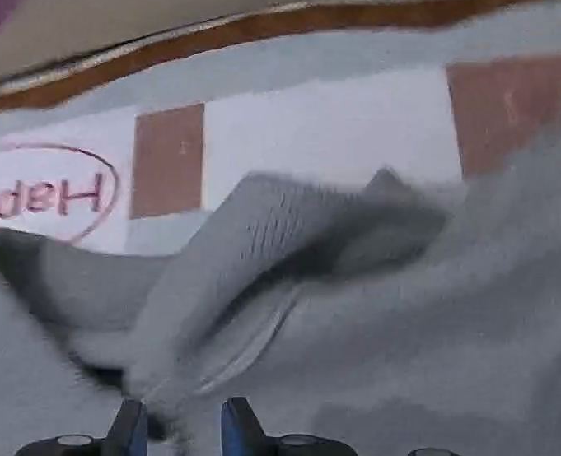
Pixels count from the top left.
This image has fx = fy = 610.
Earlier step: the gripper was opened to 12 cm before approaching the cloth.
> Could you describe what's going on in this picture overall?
A rumpled piece of grey fabric is spread out, with a raised fold near the middle, and dark gripper fingers show at the bottom edge. Behind it is a band of white and brownish-pink blocks, with part of a word in a red oval appearing upside down on the left. A brown strip runs along the top, and the image is a bit blurry.
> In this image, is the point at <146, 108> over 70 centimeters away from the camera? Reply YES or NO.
NO
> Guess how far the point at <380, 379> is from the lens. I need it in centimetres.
That's 22.0 centimeters.
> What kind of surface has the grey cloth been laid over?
A patterned, printed surface
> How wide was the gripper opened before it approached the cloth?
The gripper was opened to 12 cm.
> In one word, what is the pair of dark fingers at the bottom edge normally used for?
Gripping
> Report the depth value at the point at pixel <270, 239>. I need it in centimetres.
Estimated at 21.8 centimeters.
